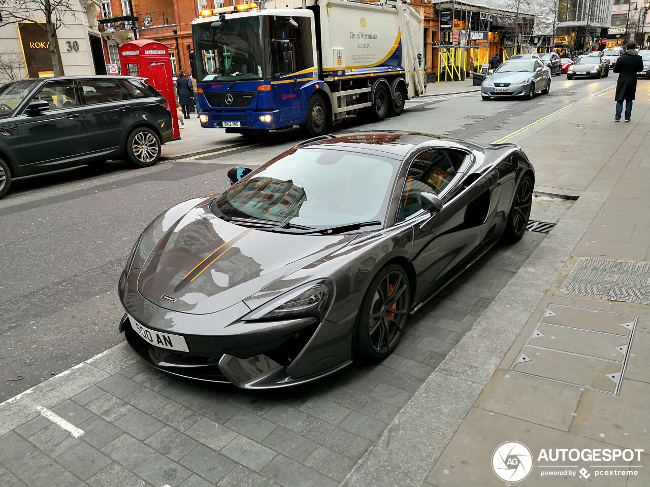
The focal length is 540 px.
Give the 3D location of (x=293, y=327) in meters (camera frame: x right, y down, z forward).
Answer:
(-0.17, 0.46, 2.91)

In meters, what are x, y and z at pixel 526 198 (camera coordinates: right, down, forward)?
(2.13, -0.48, 5.69)

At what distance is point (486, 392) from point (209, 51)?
485 inches

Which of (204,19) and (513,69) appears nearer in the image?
(204,19)

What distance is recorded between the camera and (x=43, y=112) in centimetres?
938

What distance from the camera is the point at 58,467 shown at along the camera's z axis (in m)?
2.65

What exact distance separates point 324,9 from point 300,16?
3.50ft

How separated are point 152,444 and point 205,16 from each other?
12611 mm

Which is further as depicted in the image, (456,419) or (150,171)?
(150,171)

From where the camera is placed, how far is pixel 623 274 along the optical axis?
15.1ft

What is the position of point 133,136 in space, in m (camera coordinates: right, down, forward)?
(-3.88, -2.18, 10.97)

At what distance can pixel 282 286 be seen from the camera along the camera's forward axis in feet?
10.0

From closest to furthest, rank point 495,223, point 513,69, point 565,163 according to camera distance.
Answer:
1. point 495,223
2. point 565,163
3. point 513,69

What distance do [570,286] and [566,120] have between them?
11409 millimetres

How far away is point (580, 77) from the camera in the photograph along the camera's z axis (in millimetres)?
34750

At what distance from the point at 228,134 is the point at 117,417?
48.3 feet

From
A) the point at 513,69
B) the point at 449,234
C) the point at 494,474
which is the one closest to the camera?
the point at 494,474

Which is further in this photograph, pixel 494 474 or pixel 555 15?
pixel 555 15

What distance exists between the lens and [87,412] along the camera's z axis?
3.09 metres

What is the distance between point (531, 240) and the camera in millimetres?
5824

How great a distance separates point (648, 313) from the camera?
388cm

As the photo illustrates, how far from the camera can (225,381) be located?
298 centimetres

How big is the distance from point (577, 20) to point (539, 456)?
85.1 meters
